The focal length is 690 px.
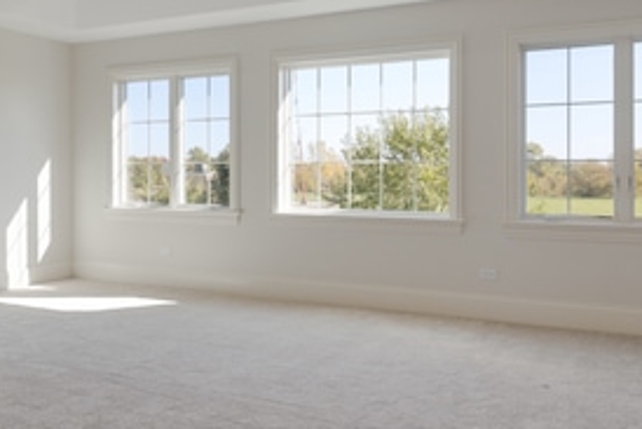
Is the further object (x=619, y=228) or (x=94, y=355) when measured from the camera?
(x=619, y=228)

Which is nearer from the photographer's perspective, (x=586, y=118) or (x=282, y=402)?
(x=282, y=402)

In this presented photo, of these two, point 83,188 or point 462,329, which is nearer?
point 462,329

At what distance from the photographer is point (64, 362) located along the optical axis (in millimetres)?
4134

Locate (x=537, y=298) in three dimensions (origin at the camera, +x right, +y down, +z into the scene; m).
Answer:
(1.66, 0.65, 5.68)

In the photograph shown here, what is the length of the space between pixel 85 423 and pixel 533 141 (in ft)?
13.5

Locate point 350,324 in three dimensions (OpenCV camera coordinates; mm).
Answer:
(196, 851, 5472)

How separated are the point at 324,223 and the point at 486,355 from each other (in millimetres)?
2151

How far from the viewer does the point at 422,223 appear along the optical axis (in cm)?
600

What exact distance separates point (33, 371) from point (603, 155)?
14.4ft

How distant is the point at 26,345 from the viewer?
448 cm

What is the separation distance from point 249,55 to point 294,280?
7.26ft

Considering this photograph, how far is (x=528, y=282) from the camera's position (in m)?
5.71

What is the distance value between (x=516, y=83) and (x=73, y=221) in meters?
4.86

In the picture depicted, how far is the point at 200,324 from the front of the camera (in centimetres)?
529

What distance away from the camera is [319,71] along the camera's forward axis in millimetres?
6541

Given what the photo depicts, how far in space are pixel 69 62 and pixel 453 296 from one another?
4775 mm

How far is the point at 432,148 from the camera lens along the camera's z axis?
614cm

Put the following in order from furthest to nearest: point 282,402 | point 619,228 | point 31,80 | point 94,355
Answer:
point 31,80, point 619,228, point 94,355, point 282,402

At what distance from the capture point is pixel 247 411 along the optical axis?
3.44 m

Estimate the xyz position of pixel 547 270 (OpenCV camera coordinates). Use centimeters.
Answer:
(172, 42, 565)

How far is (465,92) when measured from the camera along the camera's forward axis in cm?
582

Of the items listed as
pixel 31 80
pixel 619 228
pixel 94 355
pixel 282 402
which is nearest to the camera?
pixel 282 402
